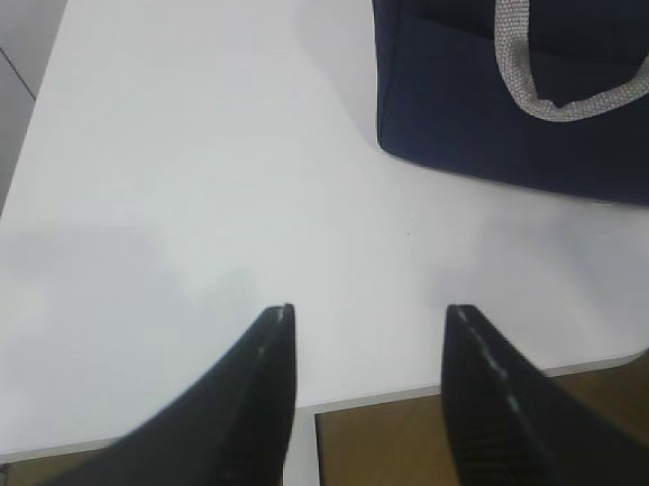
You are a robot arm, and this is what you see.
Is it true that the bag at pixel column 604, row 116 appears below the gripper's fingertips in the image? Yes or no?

No

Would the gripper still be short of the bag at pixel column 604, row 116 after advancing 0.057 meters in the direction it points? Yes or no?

Yes

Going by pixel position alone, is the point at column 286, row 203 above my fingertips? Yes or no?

Yes

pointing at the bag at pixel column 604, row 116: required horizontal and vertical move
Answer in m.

Right: 0.101 meters, up: 0.024 meters

